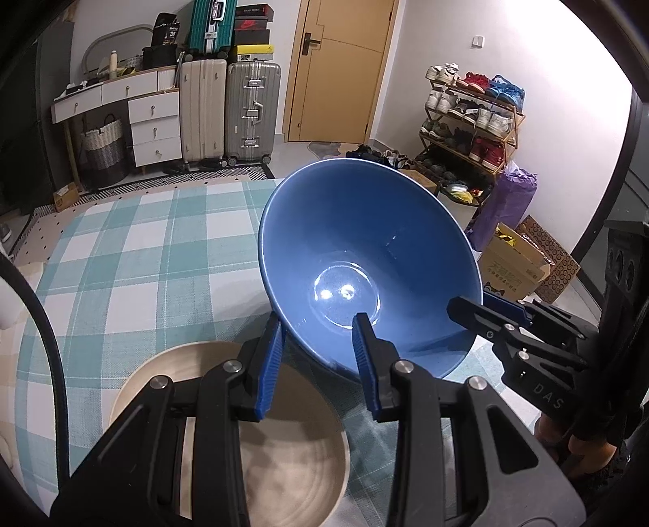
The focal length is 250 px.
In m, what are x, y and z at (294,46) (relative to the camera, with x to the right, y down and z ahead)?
(-0.243, -2.131, 1.885)

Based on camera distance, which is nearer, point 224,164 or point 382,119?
point 224,164

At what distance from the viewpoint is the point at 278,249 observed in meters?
0.171

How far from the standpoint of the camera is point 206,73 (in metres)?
1.353

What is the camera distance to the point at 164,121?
1.473 metres

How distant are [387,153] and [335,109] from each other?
0.884 m

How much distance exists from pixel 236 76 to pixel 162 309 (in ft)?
6.131

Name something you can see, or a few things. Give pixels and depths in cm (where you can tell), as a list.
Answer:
- checked cloth (133, 260): 38.4 cm
- blue bowl (365, 268): 23.9 cm
- beige plate (291, 458)

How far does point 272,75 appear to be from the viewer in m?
1.550

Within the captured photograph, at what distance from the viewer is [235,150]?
1912 mm

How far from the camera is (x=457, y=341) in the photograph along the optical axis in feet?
0.526

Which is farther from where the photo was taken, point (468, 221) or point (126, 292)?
point (468, 221)

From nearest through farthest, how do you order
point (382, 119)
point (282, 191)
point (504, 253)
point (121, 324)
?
point (282, 191)
point (121, 324)
point (504, 253)
point (382, 119)

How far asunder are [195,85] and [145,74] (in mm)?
441

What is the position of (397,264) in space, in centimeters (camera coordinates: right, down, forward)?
(7.9, 1.1, 23.6)

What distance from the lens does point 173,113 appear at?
1451mm

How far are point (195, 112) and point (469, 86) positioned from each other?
6.921 ft

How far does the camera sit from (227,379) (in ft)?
0.239
